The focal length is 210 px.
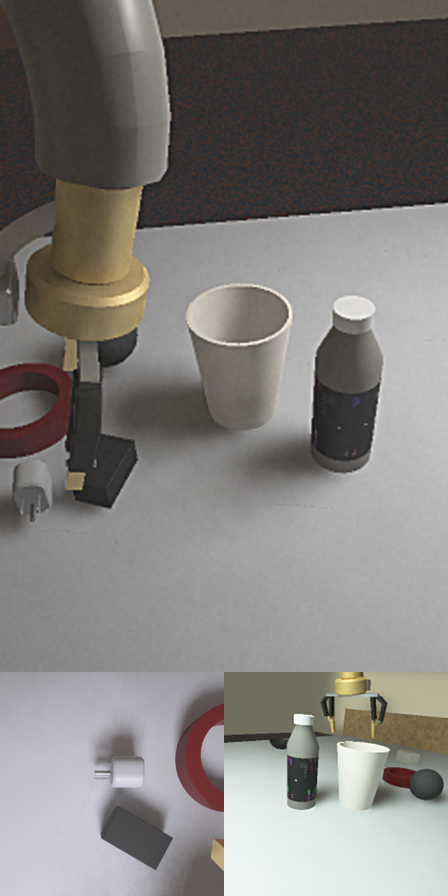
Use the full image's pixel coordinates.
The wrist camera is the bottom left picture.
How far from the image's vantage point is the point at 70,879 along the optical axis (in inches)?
7.92

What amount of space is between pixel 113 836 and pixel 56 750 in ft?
0.330

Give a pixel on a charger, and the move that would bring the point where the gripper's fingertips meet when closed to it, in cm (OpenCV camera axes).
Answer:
[123,772], offset (1.6, -4.0, 7.6)

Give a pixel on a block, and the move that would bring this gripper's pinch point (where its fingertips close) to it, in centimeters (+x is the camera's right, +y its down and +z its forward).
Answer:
(136, 837), offset (2.7, 1.6, 8.5)

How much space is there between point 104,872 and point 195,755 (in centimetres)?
14.0

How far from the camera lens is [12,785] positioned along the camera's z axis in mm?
202

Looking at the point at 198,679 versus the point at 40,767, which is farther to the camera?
the point at 198,679

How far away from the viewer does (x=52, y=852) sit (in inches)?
7.93

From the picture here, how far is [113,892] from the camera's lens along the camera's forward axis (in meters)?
0.204

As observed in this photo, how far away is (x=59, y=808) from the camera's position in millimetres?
205

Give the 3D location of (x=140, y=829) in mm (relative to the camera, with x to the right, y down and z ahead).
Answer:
(25, 40, 186)

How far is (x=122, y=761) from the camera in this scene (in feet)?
0.582

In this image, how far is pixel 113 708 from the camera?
0.217 metres

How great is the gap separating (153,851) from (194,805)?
0.068 m

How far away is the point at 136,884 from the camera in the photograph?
0.679ft

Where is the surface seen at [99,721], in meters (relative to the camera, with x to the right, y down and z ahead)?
(-0.013, -0.064, 0.215)

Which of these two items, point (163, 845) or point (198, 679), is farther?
point (198, 679)

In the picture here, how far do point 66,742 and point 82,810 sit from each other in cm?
7.0
